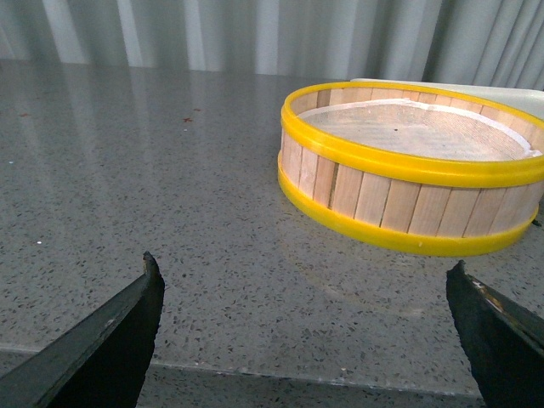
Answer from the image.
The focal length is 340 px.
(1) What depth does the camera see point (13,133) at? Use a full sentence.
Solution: Relative to the camera, point (13,133) sits at a depth of 15.5 in.
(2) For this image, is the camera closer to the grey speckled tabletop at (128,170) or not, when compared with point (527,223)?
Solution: nope
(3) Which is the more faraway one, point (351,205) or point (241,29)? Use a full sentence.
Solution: Seen from the camera, of point (351,205) and point (241,29) the further one is point (241,29).
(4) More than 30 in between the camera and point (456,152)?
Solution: nope
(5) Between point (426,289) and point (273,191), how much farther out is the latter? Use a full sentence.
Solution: The camera's distance to point (273,191) is greater than its distance to point (426,289) by 3.7 in.
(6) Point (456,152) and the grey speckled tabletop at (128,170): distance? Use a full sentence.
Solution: A string stretched from point (456,152) to the grey speckled tabletop at (128,170) would measure 12.1 in.
